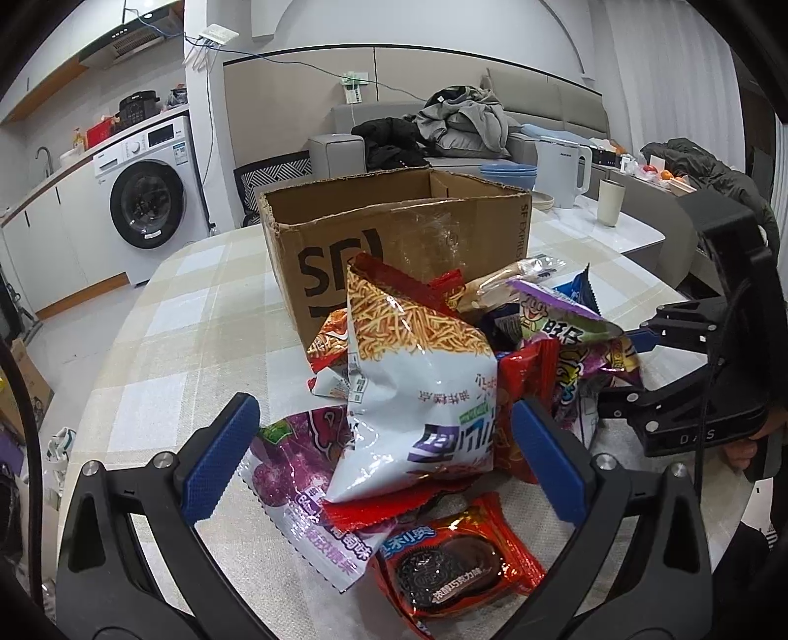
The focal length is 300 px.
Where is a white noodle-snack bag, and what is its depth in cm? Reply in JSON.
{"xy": [419, 394], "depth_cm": 10.1}
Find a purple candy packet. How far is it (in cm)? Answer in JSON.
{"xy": [305, 473], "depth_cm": 10.3}
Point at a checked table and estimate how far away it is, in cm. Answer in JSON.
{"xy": [162, 345], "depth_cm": 28.2}
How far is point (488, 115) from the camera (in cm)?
167.6
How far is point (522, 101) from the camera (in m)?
2.151
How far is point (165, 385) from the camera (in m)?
0.231
